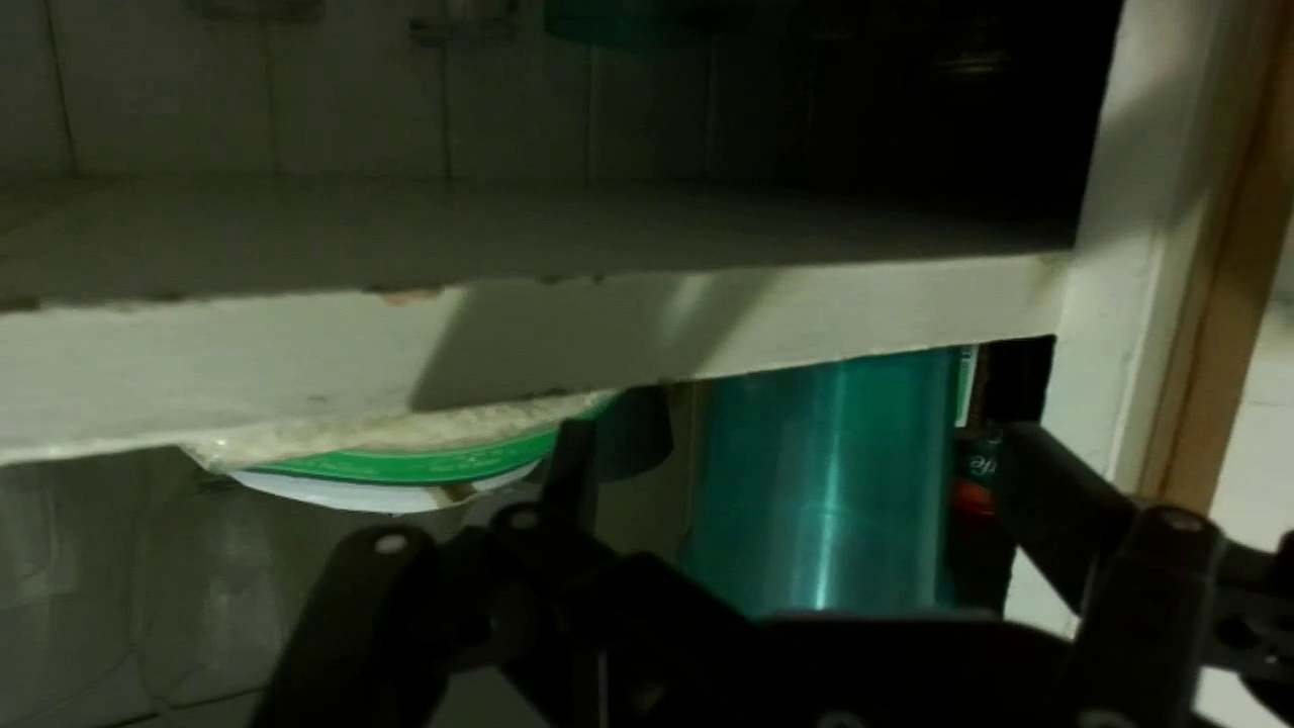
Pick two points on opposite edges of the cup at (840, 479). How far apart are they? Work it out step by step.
Physical size ~ 7.1 cm
Opposite edges: (695, 468), (947, 488)
Size in the image = sqrt((947 - 695)**2 + (488 - 468)**2) = 253 px
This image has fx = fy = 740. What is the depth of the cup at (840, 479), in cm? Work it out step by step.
Depth = focal length * physical size / size in the image = 740 * 7.1 / 253 = 20.8 cm
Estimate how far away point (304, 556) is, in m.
0.31
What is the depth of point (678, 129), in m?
0.44
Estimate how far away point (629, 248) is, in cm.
15.9
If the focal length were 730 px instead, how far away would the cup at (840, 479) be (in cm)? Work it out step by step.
Depth = focal length * physical size / size in the image = 730 * 7.1 / 253 = 20.5 cm
